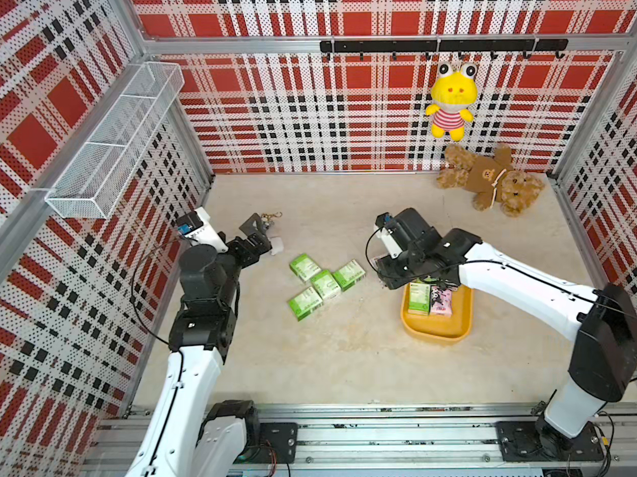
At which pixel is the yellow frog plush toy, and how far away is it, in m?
(449, 113), 1.003 m
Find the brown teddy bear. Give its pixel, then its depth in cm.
(493, 181), 111.3 cm
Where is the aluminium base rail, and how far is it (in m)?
(351, 452), 0.743 m
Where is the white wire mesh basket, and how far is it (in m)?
(94, 181), 0.704 m
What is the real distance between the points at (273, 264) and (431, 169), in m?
0.616
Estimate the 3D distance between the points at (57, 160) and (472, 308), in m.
0.886
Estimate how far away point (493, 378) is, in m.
0.836
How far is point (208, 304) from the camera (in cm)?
57.6
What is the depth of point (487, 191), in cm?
112.5
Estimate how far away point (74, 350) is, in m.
0.715
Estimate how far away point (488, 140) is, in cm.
119.5
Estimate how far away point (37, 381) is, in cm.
63.8
